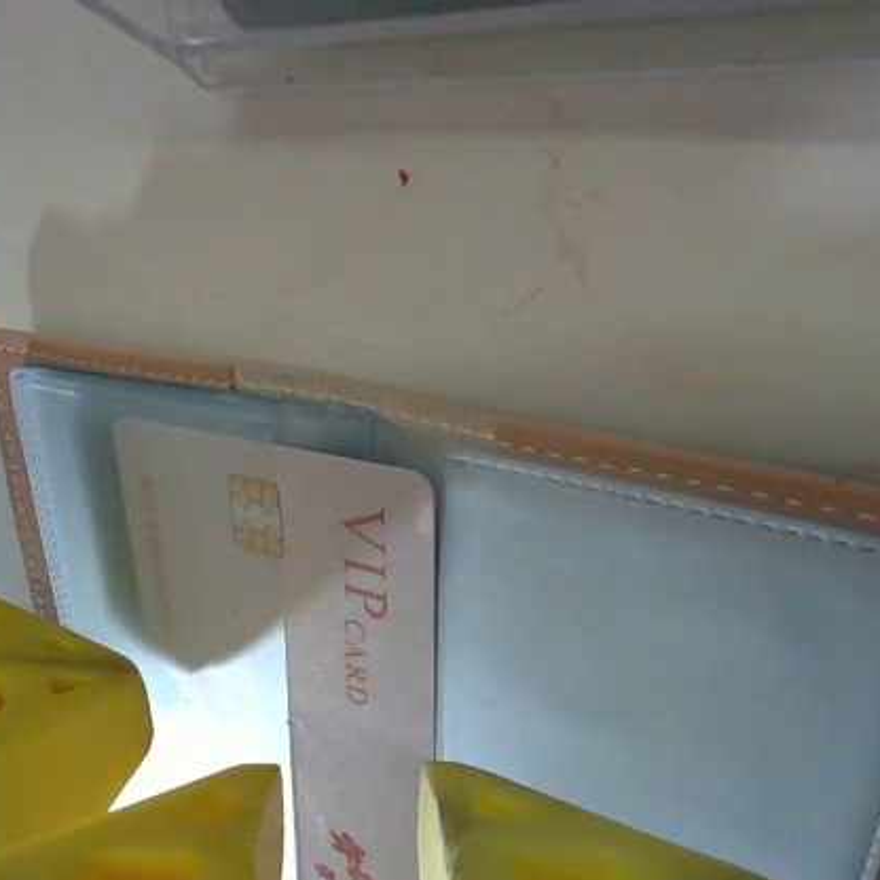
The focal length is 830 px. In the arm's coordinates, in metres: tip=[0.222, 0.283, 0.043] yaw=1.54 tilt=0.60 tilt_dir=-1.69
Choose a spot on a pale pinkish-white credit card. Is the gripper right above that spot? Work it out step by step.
Pale pinkish-white credit card: pixel (356, 635)
Spot straight below the gripper: (461, 690)
Error right in the image ≈ -0.017 m
Error up in the image ≈ 0.002 m
Image right, in the arm's axes = (cos(yaw), sin(yaw)) = (cos(1.54), sin(1.54)) = (0.031, 1.000)
Image up, in the arm's axes = (-sin(yaw), cos(yaw)) = (-1.000, 0.031)
Move = error right * image right + error up * image up = -0.017 * (0.031, 1.000) + 0.002 * (-1.000, 0.031) = (-0.003, -0.017) m
New position = tip + move = (0.222, 0.283) + (-0.003, -0.017) = (0.219, 0.266) m
Distance to move = sqrt((-0.003)^2 + (-0.017)^2) = 0.017 m
Lined up (within 0.02 m)? 0.017 < 0.02, so yes
